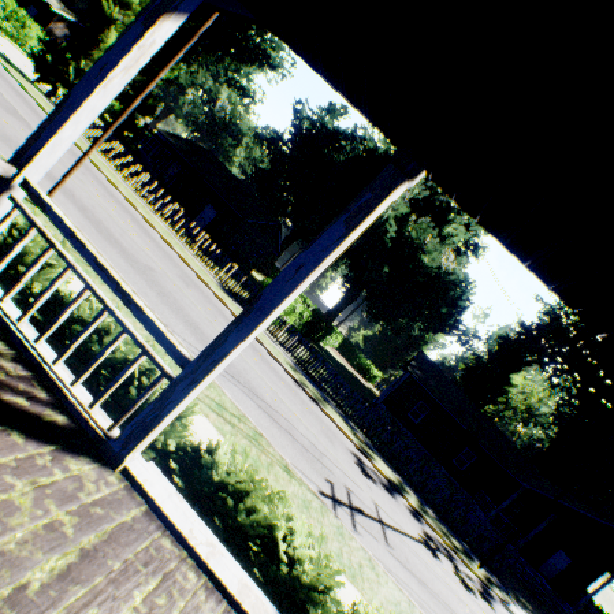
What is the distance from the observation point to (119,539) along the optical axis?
2968 mm

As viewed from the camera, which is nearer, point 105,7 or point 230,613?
point 230,613

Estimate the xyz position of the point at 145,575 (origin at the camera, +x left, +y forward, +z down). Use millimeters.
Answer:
(1122, 2884, 1872)

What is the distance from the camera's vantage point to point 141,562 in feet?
9.67

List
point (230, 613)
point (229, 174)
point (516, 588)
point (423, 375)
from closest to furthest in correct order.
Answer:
point (230, 613) < point (516, 588) < point (423, 375) < point (229, 174)

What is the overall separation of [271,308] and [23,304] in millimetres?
4630

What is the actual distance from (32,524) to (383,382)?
72.2m

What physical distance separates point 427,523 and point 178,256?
15933 mm

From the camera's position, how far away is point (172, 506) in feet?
11.8

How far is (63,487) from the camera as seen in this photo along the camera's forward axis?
9.75 feet

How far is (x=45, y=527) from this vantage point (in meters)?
2.61

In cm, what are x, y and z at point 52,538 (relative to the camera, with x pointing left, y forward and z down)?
(157, 258, 143)

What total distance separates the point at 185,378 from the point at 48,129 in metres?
2.54

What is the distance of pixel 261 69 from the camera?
182ft

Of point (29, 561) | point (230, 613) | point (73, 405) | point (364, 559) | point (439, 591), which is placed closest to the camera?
point (29, 561)

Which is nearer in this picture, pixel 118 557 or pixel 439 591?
pixel 118 557

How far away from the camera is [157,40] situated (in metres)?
4.11

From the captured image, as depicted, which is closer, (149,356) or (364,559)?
(149,356)

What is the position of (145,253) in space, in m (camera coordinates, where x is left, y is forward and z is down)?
(5.61, 15.54, -1.77)

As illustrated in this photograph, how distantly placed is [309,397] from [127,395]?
44.0ft

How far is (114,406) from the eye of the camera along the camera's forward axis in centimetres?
581

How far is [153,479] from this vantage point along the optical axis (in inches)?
145

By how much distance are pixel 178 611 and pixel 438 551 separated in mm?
14833
